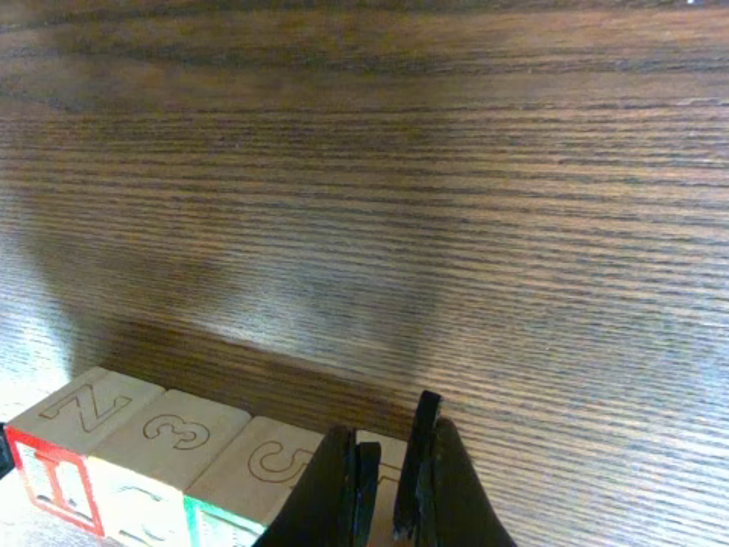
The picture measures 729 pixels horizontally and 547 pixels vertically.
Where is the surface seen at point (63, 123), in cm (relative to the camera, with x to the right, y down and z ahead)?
(-7.6, -3.8, 12.3)

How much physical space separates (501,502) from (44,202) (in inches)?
5.68

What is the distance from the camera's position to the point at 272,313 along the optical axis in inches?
4.76

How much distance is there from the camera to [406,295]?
0.105 meters

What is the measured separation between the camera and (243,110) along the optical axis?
10.3 cm

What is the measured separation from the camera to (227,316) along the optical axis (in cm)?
12.7

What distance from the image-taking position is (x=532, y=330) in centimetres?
9.8

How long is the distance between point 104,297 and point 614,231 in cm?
13.2

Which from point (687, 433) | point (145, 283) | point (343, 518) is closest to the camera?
point (343, 518)

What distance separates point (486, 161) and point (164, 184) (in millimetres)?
76

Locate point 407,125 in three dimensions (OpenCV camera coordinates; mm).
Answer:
(8, -28, 92)

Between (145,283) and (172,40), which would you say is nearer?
(172,40)

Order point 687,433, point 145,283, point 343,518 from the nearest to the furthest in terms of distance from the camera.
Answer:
1. point 343,518
2. point 687,433
3. point 145,283

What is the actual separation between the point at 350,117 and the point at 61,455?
0.112 m

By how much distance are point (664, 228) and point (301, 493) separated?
71 mm

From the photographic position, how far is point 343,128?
3.80 inches

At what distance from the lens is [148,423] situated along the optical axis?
0.431ft

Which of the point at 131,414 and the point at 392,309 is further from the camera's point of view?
the point at 131,414

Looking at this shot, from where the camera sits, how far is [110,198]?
0.414 feet

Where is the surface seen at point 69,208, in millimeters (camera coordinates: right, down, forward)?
(-81, -18, 134)

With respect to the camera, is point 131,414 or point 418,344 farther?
point 131,414

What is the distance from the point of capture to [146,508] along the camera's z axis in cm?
11.9
